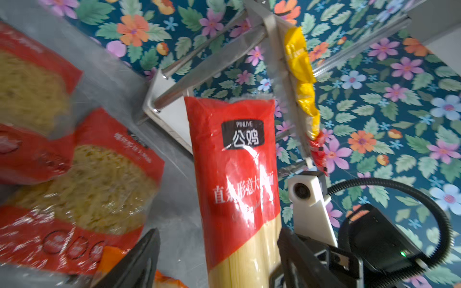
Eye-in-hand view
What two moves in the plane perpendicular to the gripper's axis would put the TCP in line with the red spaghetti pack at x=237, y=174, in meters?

right 0.013, then up 0.014

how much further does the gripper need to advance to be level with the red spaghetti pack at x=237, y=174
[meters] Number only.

0.040

